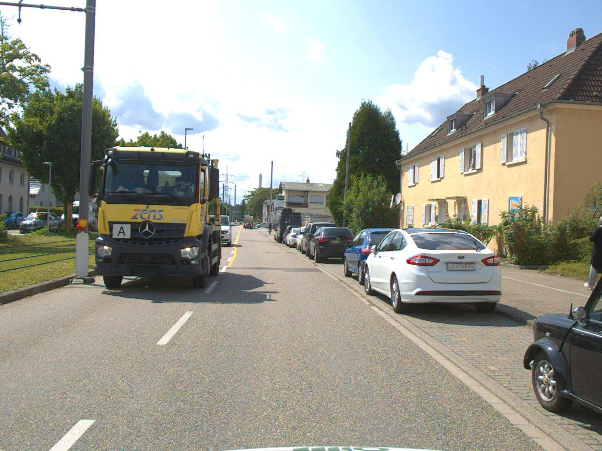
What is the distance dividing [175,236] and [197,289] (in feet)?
4.39

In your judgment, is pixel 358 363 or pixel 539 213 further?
pixel 539 213

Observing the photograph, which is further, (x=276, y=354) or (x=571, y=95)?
(x=571, y=95)

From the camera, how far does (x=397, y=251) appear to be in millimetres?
11335

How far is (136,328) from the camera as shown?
893 cm

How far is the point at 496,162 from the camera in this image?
29.8 meters

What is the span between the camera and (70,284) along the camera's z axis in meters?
14.8

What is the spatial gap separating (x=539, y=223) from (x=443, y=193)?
1265cm

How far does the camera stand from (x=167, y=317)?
991 centimetres

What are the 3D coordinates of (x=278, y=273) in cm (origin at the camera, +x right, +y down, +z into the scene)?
(-72, 146, 1963)

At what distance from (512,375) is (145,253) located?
951 cm

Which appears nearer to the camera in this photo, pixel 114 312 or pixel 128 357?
pixel 128 357

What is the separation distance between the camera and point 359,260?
16430 millimetres

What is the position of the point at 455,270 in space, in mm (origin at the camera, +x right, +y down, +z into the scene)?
(2573, 708, 10105)

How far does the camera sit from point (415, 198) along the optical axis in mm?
43720

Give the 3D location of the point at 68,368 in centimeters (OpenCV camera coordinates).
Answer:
(-246, 144, 646)

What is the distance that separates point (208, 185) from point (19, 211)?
6166 centimetres

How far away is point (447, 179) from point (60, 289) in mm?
27444

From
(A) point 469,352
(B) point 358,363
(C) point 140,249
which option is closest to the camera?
(B) point 358,363

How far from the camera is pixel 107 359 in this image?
693 cm

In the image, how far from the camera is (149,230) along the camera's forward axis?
1380 cm

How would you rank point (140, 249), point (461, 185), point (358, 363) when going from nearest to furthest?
point (358, 363) < point (140, 249) < point (461, 185)

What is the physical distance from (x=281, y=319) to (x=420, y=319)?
90.2 inches
